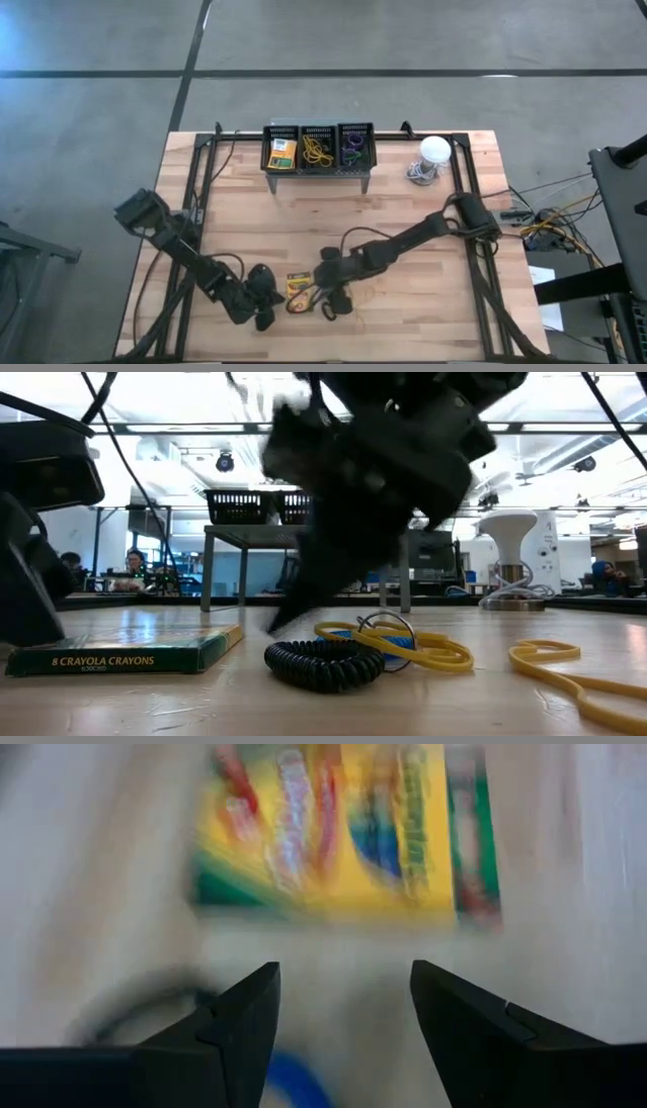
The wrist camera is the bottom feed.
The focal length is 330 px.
If the end effector wanted to touch the box near x=344, y=830, how should it shift along each of its own axes, in centimeters? 0.2 to the left, 4.5 up, 3.6 forward
